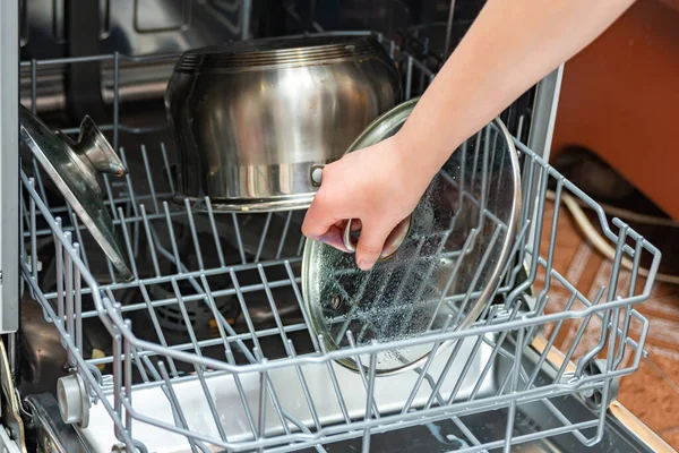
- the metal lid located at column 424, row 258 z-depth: 130 cm
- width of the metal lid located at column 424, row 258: 24 cm
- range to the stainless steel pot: 139 cm
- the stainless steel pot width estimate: 22 cm
